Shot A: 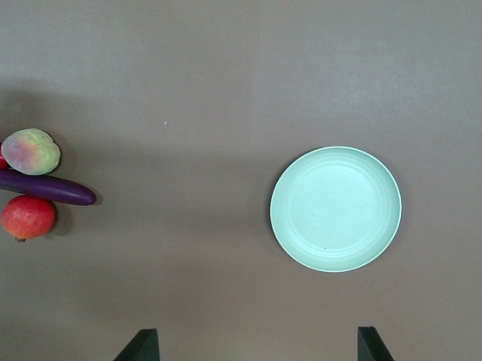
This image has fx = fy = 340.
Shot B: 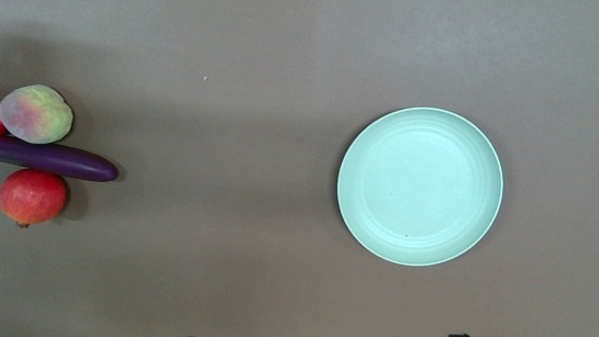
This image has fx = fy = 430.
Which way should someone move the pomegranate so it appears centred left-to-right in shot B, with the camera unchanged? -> right
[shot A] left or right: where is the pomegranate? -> left
